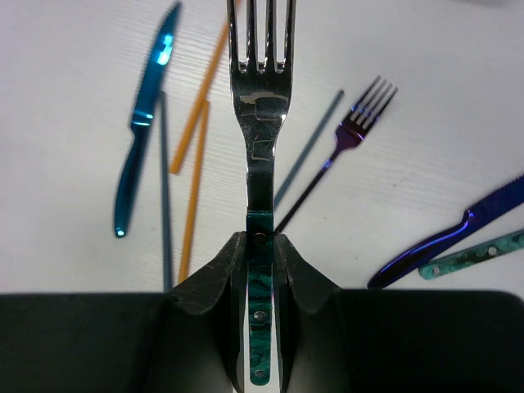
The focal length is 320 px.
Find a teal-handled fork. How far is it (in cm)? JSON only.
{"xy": [260, 85], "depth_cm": 12.2}
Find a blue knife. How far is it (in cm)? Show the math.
Location: (159, 57)
Endpoints: (131, 115), (152, 121)
Size in pixels = √((152 − 131)² + (121 − 115)²) = 22 px
Physical size ≈ 2.0 cm
Distance from the camera = focal length × physical size ÷ size in pixels = 320 × 2.0 ÷ 22 = 29.1 cm
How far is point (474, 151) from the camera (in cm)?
25.6
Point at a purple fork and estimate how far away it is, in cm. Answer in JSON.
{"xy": [364, 114], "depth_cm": 26.4}
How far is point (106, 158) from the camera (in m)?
0.296
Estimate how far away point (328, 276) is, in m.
0.279
